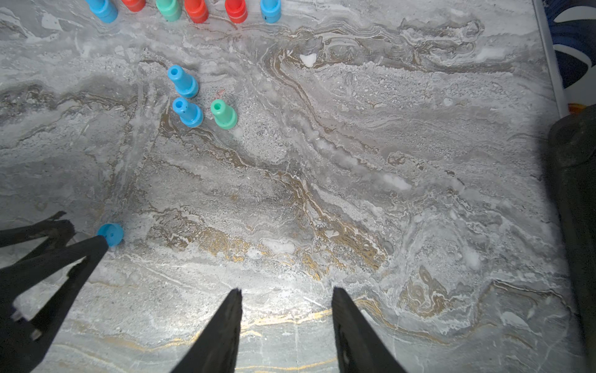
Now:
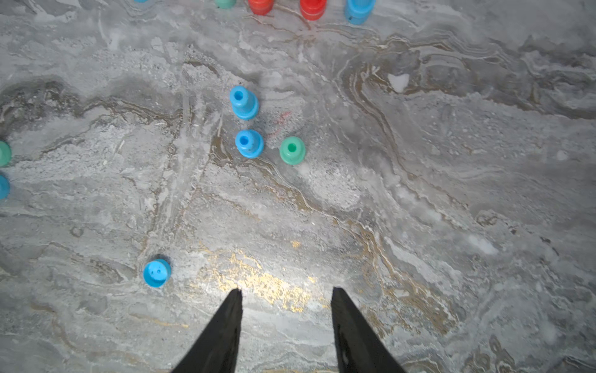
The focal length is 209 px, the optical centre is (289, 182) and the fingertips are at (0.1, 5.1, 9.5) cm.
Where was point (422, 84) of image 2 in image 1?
[327, 59]
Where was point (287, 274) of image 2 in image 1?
[228, 226]
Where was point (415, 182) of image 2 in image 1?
[331, 134]
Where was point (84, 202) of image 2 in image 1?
[50, 179]
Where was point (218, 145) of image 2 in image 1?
[166, 120]
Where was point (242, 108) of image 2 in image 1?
[179, 82]
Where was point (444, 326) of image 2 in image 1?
[375, 262]
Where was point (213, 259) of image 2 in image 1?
[161, 219]
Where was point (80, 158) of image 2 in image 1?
[50, 142]
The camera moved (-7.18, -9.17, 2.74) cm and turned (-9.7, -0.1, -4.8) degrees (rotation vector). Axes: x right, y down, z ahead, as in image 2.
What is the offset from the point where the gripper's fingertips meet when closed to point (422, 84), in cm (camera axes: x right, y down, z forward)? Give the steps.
In image 1: (327, 59)
Lens distortion: small
With the camera's turn undone = (327, 59) rotated by (9.7, 0.1, 4.8) degrees = (345, 10)
Disparity in x = 345 - 422 = -77 px
Pixels from centre = 345 - 289 = 56 px
Depth = (focal length * move right - pixels from centre * move ahead) / disparity = (209 * (-7.18) - 56 * 2.74) / (-77) = (-1500.62 - 153.44) / (-77) = -1654.06 / (-77) = 21.5 cm
Right of the camera ~ 13.8 cm
Down from the camera ~ -9.4 cm
From the fingertips = (right, down, depth) - fingertips = (13.8, -9.4, 21.5) - (0.1, 5.1, 9.5) = (13.7, -14.5, 12.0) cm
If I closed now, would that point be between the fingertips? no
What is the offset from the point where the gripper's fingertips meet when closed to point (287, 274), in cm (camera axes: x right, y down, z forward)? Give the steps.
In image 1: (228, 226)
Lens distortion: small
With the camera's turn undone = (228, 226) rotated by (9.7, 0.1, 4.8) degrees = (228, 185)
Disparity in y = 185 - 274 = -89 px
Pixels from centre = 185 - 182 = 3 px
Depth = (focal length * move down - pixels from centre * move ahead) / disparity = (209 * (-9.17) - 3 * 2.74) / (-89) = (-1916.53 - 8.22) / (-89) = -1924.75 / (-89) = 21.6 cm
Right of the camera ~ -0.2 cm
Down from the camera ~ 8.9 cm
From the fingertips = (right, down, depth) - fingertips = (-0.2, 8.9, 21.6) - (0.1, 5.1, 9.5) = (-0.3, 3.8, 12.1) cm
If I closed now, would that point be between the fingertips? no
